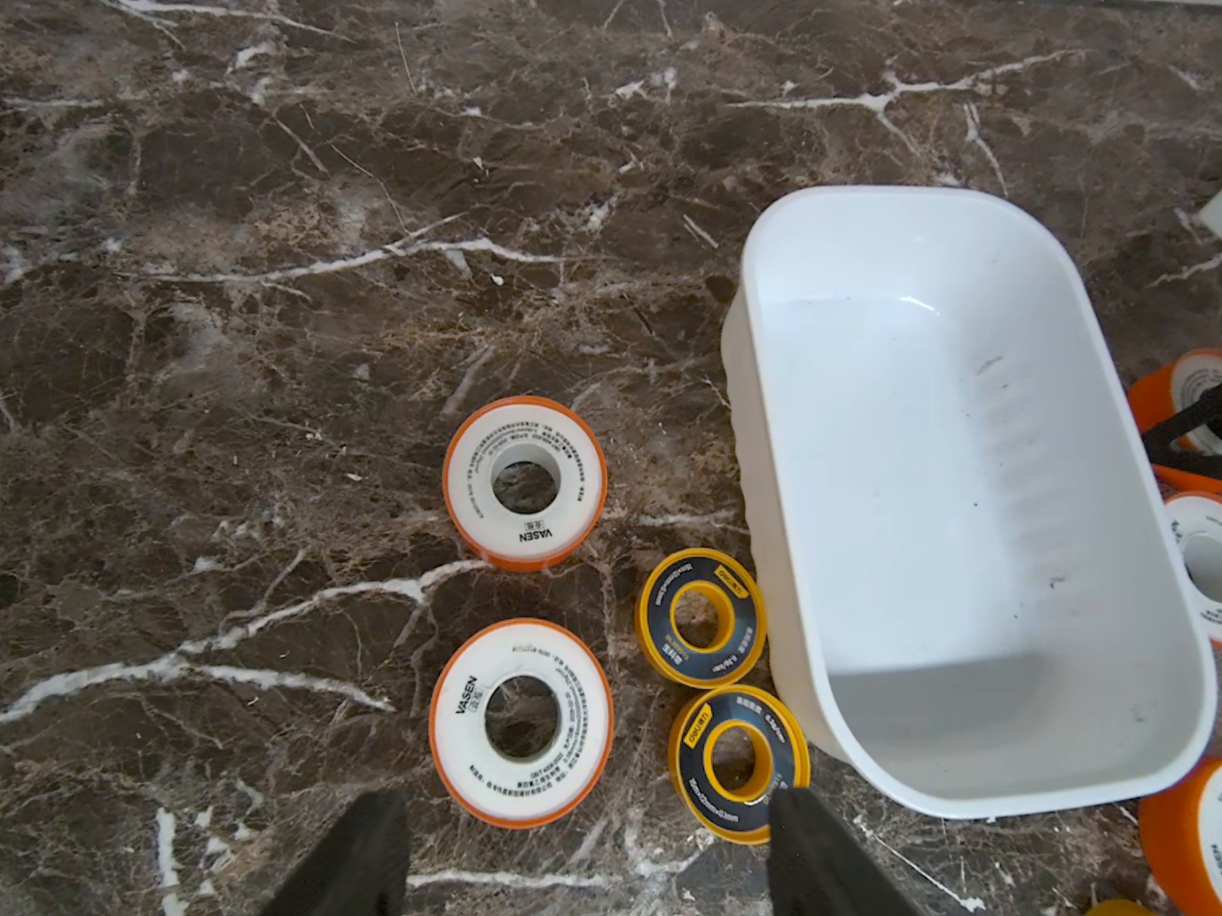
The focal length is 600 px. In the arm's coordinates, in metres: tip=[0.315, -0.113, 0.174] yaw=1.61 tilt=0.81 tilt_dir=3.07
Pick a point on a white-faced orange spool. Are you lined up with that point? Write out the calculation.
White-faced orange spool: at (521, 430)
Where the gripper would land if it went straight down: (538, 748)
Error right in the image ≈ -0.010 m
Error up in the image ≈ 0.123 m
Image right, in the arm's axes = (cos(yaw), sin(yaw)) = (cos(1.61), sin(1.61)) = (-0.039, 0.999)
Image up, in the arm's axes = (-sin(yaw), cos(yaw)) = (-0.999, -0.039)
Move = error right · image right + error up · image up = -0.010 · (-0.039, 0.999) + 0.123 · (-0.999, -0.039) = (-0.122, -0.015) m
New position = tip + move = (0.315, -0.113) + (-0.122, -0.015) = (0.193, -0.128) m
Length of the move = √((-0.122)² + (-0.015)²) = 0.123 m
Lined up (within 0.02 m)? 0.123 ≥ 0.02, so no
